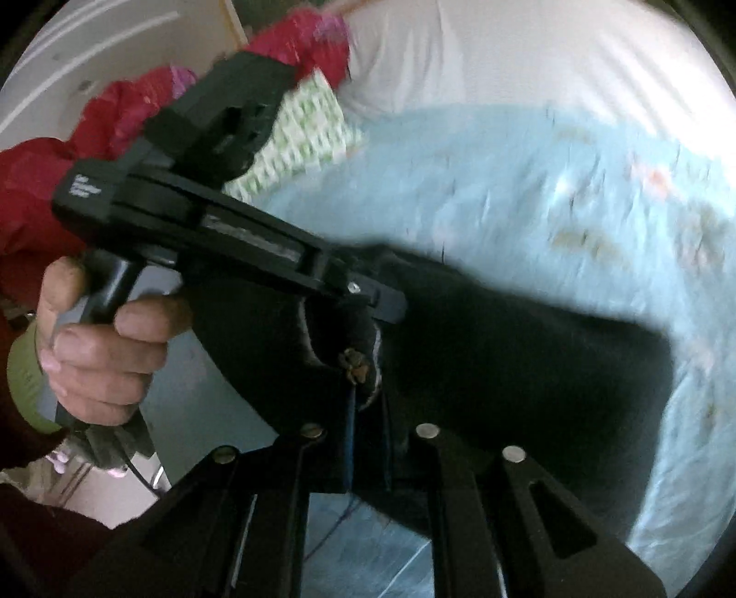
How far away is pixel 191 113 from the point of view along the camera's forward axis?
63 mm

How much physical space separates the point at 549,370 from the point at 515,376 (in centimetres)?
1.8

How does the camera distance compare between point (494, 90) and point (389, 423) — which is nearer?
point (389, 423)

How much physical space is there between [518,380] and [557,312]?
6.8cm

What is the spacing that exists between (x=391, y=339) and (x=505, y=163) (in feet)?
0.973

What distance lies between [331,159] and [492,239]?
439mm

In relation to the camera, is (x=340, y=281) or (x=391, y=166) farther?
(x=391, y=166)

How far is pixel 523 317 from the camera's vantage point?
0.134 m

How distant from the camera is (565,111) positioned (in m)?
0.308

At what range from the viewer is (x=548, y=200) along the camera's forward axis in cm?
23.1

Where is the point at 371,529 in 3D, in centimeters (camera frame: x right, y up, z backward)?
(0.3, -10.1, -9.7)

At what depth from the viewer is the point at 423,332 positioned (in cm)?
15.4

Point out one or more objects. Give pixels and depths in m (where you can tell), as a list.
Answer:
- pants [528,368]: 0.119 m
- sheet [552,183]: 0.246 m
- red garment [46,183]
- small brownish knot [354,363]: 0.106 m
- green-and-white checked cloth [299,134]: 0.504 m

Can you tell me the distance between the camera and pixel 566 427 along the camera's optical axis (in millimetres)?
97

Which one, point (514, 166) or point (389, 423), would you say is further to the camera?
point (514, 166)

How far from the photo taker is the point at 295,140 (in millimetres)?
503

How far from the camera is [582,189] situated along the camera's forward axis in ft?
0.741

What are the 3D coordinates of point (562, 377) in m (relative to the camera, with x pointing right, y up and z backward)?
(0.096, -0.036, -0.110)
